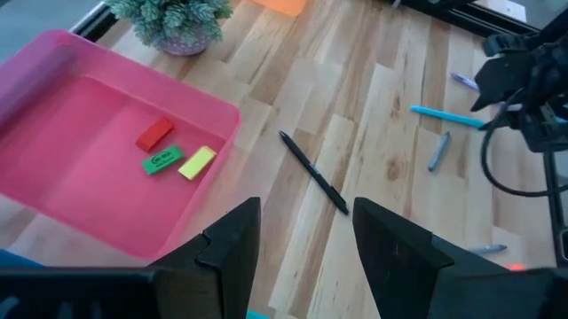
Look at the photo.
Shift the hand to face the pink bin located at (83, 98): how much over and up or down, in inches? Left 10.9 inches / up 0.2 inches.
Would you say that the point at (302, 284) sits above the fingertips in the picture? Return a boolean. False.
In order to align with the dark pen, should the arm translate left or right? Right.
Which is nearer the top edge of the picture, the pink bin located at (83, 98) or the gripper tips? The pink bin located at (83, 98).
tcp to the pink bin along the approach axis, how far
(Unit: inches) 11.1 inches.
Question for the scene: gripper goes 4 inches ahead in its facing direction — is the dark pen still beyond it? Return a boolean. True
